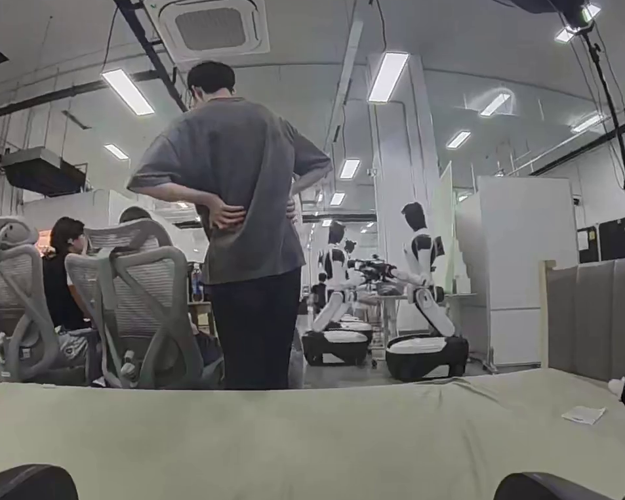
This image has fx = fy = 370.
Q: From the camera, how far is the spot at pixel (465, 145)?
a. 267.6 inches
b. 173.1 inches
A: a. 267.6 inches
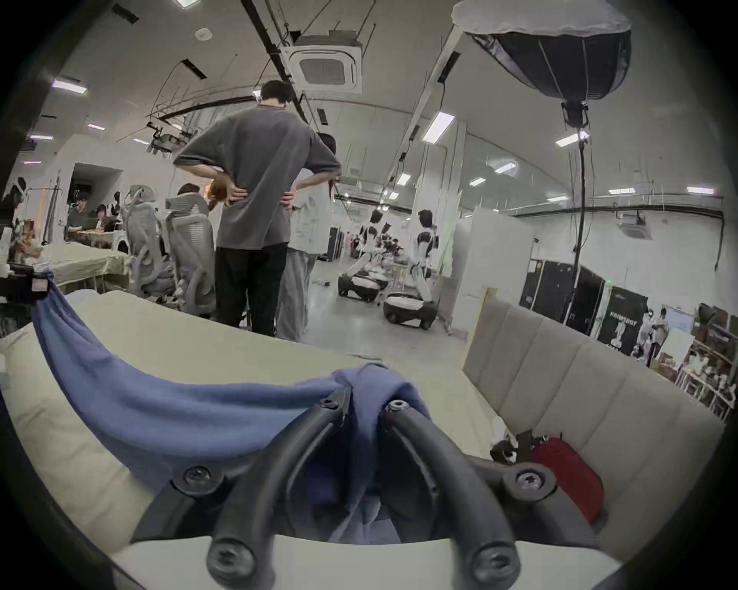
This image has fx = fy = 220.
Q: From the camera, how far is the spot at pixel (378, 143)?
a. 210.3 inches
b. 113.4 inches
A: a. 210.3 inches
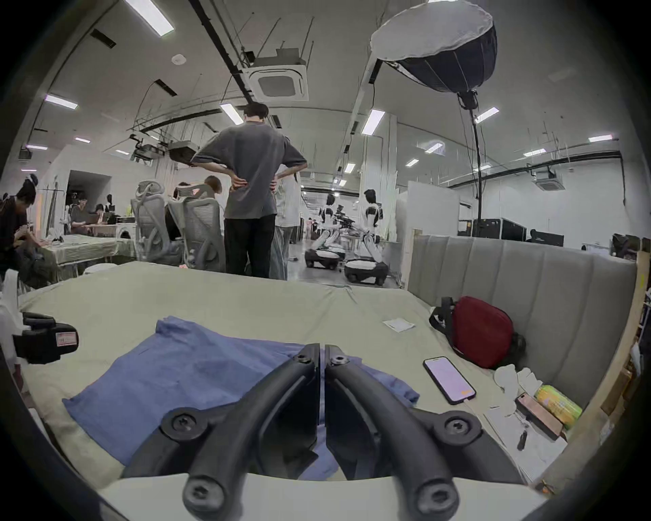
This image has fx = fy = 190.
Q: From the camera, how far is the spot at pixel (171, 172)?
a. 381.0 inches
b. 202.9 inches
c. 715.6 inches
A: b. 202.9 inches
